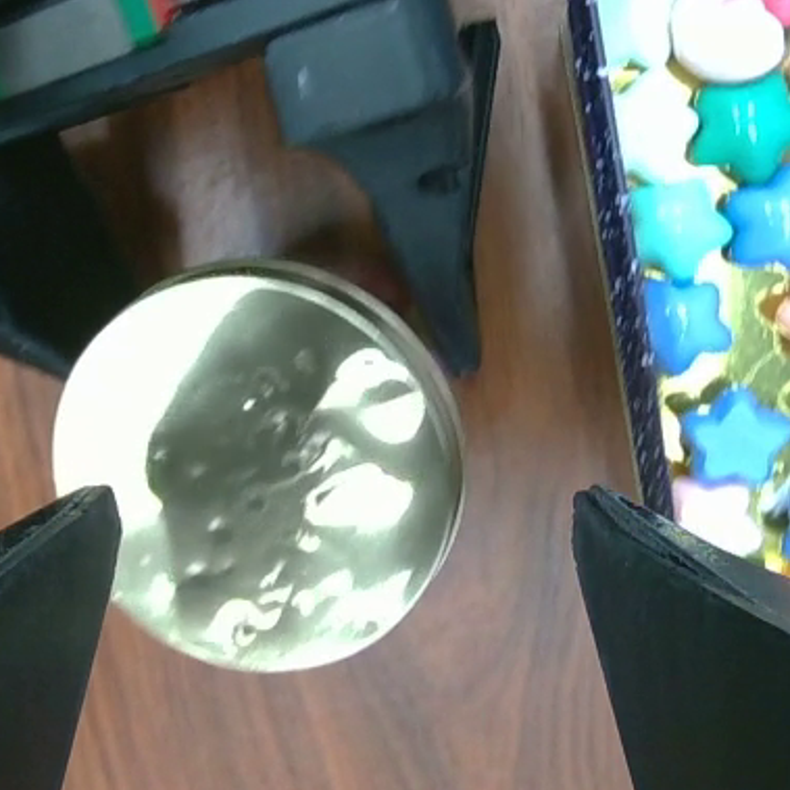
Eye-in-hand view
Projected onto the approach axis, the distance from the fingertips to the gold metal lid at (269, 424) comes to 15mm.
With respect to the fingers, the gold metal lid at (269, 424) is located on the left.
